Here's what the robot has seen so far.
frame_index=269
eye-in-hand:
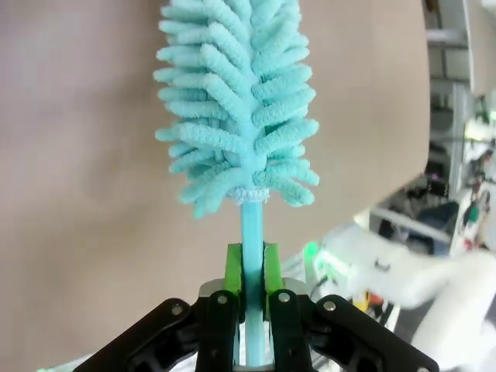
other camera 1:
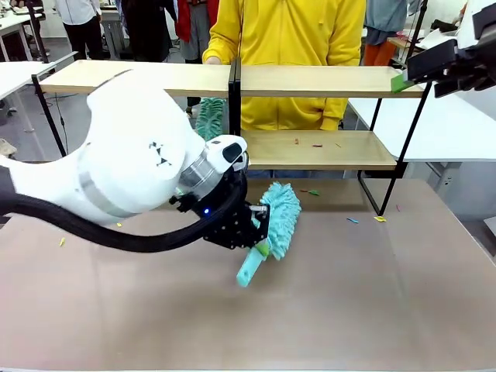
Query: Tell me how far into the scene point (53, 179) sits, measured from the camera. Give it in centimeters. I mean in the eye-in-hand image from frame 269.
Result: 20 cm.
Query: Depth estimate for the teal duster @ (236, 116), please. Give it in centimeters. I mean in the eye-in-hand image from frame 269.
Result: 10 cm.
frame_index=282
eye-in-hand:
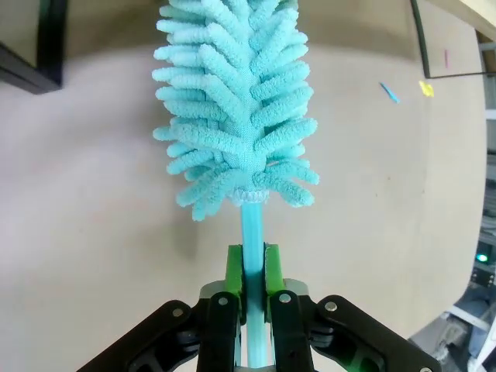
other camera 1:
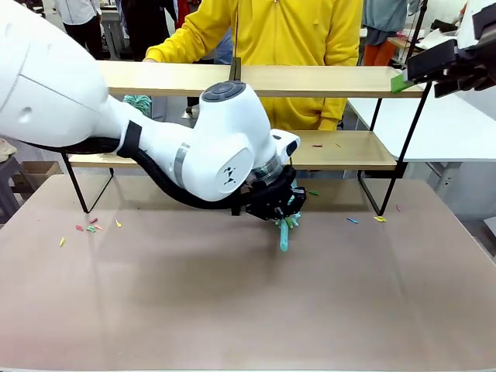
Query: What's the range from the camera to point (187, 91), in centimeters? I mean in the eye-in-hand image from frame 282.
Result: 11 cm.
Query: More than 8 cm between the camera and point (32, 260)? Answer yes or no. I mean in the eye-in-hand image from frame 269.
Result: Yes.
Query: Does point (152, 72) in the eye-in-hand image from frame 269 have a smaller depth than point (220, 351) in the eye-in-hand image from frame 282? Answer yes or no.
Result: No.
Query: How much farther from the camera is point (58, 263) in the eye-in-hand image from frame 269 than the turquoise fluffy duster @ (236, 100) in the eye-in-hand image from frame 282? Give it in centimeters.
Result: 11 cm.
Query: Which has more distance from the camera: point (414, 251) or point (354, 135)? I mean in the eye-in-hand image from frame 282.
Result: Point (414, 251).
